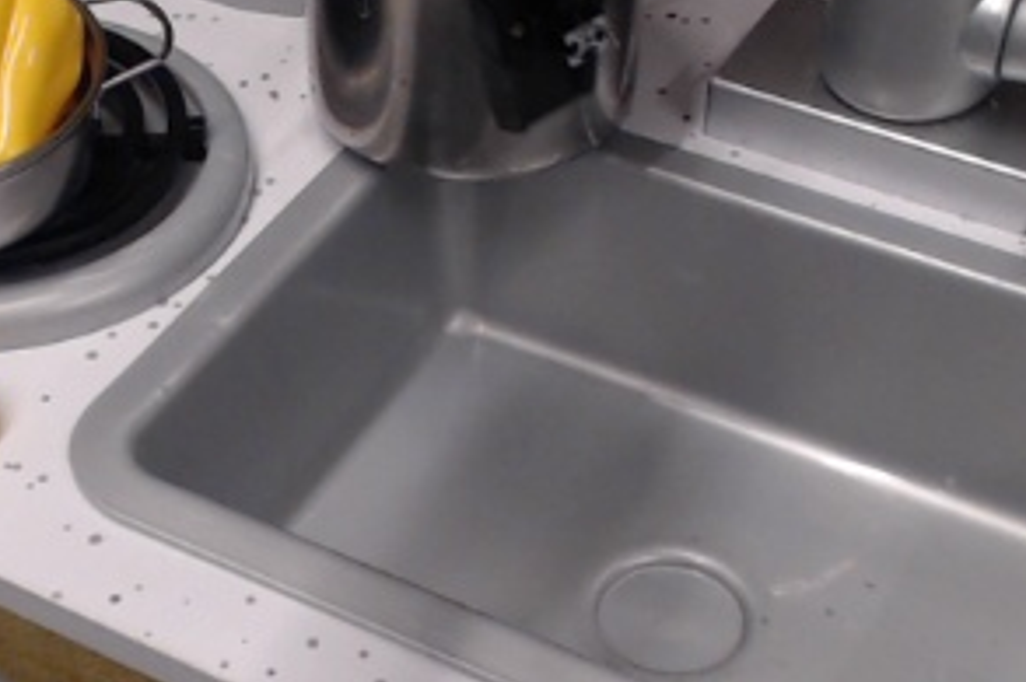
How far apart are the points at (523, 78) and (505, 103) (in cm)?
1.6
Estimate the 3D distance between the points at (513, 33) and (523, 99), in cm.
2.5
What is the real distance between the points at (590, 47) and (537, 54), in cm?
1.5
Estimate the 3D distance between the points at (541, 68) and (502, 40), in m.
0.028
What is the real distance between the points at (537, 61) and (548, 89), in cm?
2.5
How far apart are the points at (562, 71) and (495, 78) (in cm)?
1.9
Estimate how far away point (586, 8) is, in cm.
47.3
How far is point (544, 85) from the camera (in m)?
0.511
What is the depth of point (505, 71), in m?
0.488
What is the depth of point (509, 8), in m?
0.472
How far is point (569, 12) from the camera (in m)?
0.468
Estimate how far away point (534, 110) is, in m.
0.515
